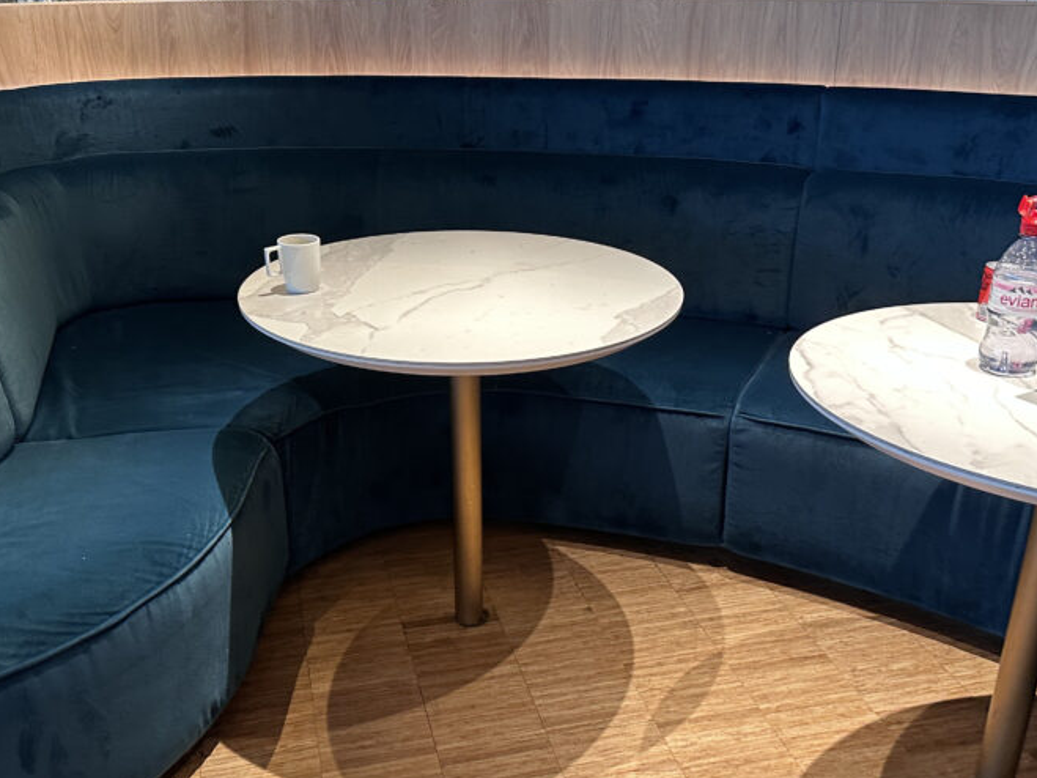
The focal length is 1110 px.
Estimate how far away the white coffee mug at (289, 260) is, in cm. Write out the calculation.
Endpoints: (293, 233), (293, 294)
Physical size ≈ 11.4 cm
Size in the image = 294 − 233 = 61 px
Depth = focal length × physical size ÷ size in the image = 1110 × 11.4 ÷ 61 = 207.4 cm
